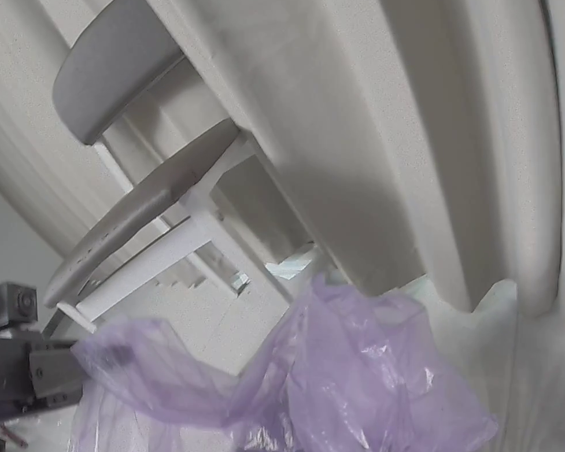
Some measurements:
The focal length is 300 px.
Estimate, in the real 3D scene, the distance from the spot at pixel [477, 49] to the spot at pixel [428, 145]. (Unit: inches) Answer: 5.0 inches
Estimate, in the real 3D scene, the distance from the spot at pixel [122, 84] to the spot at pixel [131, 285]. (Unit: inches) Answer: 18.0 inches
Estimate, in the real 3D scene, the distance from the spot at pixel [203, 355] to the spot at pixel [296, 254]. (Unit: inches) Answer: 16.1 inches
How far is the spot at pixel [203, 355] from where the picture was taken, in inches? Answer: 33.0 inches
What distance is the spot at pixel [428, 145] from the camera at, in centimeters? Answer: 29.8 centimeters
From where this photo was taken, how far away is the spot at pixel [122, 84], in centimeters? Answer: 63.2 centimeters
